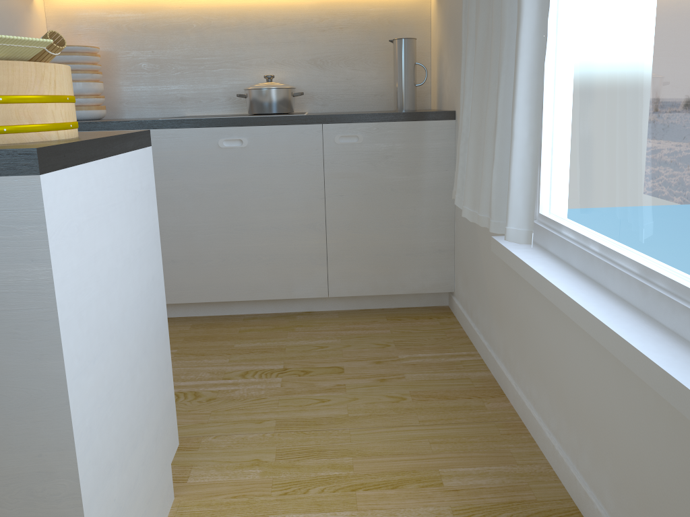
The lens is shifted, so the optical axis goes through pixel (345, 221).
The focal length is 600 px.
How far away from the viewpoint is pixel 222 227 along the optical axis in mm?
2730

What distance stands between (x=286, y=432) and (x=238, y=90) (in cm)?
194

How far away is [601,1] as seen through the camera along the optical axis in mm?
1471

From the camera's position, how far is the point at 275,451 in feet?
5.76

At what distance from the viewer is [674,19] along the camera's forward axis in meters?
1.18

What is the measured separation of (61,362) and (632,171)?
1.22 m

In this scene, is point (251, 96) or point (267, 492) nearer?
point (267, 492)

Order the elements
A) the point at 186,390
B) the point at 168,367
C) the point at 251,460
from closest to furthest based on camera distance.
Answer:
the point at 168,367 → the point at 251,460 → the point at 186,390

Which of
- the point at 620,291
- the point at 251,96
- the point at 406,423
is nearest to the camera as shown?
the point at 620,291

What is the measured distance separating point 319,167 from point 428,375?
3.41 ft

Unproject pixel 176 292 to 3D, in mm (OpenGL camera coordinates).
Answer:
(-787, -334, -2780)

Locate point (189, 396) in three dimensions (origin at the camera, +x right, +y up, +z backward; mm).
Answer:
(-551, -619, -2105)

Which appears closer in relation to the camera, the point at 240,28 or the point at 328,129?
the point at 328,129

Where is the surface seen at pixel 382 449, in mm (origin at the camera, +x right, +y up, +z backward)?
(110, -670, -1749)

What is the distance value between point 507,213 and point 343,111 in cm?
176

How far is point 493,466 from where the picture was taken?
1.65 m

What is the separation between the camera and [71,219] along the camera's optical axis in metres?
0.98

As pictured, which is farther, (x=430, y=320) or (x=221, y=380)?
(x=430, y=320)

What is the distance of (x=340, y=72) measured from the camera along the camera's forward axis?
3.19 m

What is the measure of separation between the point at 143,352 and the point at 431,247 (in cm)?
170

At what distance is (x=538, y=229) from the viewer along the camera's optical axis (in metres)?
1.87

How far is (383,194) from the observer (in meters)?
2.73

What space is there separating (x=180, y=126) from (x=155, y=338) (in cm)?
141
